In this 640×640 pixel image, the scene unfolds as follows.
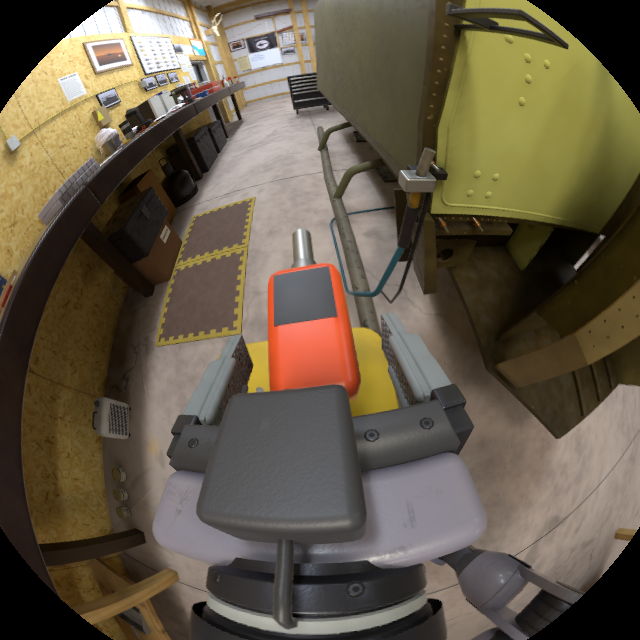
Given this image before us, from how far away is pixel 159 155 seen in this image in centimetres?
166.7

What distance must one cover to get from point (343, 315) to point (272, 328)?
4.6 centimetres

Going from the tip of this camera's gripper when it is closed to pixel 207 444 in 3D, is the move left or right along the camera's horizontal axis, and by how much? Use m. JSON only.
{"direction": "left", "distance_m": 0.034}

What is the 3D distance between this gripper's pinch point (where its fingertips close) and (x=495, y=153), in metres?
0.479

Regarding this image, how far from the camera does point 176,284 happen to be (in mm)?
1316

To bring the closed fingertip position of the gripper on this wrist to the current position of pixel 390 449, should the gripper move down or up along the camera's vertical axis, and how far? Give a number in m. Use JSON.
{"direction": "down", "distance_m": 0.022}

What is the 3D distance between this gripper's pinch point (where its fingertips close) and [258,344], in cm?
21.2

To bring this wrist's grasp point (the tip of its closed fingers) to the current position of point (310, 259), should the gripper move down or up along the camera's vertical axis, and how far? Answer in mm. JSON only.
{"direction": "up", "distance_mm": 64}

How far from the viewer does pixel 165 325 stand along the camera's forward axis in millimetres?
1180

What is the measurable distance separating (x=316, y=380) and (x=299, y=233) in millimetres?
137

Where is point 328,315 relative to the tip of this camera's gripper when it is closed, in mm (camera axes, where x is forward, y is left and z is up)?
(-17, -10, 18)

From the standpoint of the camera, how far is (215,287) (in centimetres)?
124.8

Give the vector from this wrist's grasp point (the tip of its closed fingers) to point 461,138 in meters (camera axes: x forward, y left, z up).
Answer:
(0.091, -0.244, 0.322)

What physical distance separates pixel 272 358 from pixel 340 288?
2.53 inches

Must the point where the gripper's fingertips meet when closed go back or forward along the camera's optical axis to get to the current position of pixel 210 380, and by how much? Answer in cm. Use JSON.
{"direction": "back", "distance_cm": 4.7}

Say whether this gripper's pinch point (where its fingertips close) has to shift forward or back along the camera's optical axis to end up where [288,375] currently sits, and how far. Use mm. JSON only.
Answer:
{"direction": "back", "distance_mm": 30}

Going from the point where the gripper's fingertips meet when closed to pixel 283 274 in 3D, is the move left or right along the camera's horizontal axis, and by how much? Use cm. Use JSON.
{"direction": "left", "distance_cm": 2.1}

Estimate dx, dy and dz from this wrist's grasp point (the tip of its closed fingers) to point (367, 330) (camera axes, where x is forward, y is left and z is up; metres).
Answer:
(0.179, -0.075, -0.001)

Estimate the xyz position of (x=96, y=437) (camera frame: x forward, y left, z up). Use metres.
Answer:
(0.837, 1.454, -0.764)

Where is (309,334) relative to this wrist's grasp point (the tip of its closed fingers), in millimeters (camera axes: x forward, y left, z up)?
(-21, 1, 6)
